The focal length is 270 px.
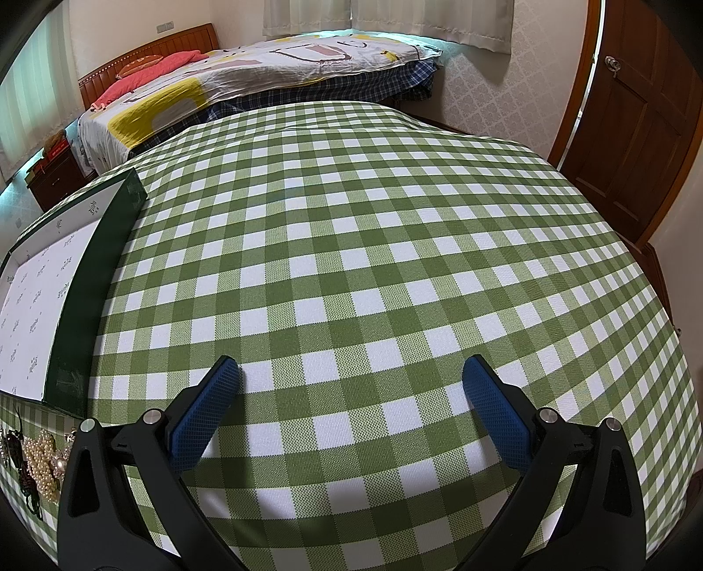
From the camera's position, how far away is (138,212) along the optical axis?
0.603ft

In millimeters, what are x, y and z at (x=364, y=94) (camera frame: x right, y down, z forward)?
(49, -684, 812)

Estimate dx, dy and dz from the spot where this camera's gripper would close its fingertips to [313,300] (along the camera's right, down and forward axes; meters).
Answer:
(-0.020, -0.028, 0.006)

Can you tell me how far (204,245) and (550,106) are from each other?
1546mm

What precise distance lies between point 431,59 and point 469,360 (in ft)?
4.690

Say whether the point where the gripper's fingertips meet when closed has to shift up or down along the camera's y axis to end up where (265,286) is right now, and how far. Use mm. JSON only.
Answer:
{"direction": "up", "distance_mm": 35}

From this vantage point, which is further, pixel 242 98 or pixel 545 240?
pixel 242 98

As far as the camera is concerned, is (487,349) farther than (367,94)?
No

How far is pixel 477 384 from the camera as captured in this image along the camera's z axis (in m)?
0.093

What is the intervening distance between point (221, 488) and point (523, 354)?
15.6 centimetres

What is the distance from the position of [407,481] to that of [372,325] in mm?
74

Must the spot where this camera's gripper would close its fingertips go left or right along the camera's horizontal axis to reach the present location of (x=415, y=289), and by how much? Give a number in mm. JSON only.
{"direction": "right", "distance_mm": 33}

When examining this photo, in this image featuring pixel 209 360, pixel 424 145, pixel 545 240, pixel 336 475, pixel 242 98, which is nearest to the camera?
pixel 336 475

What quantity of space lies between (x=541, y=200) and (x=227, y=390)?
278mm

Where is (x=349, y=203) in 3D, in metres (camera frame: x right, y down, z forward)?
(-0.002, -0.054, 0.181)

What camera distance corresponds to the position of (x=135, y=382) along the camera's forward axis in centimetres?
10.3

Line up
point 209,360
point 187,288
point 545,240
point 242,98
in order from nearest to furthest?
point 209,360, point 187,288, point 545,240, point 242,98

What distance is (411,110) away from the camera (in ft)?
4.411

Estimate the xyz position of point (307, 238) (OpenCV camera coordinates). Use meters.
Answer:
(-0.026, -0.027, 0.161)

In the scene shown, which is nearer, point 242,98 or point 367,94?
point 242,98

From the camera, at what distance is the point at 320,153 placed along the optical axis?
0.742 feet

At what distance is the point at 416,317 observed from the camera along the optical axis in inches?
5.10

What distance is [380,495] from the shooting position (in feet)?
0.267

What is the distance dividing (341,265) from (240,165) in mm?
151

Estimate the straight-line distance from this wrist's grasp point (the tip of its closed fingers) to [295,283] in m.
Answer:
0.049

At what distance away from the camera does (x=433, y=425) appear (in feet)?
0.323

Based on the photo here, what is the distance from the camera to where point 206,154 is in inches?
8.79
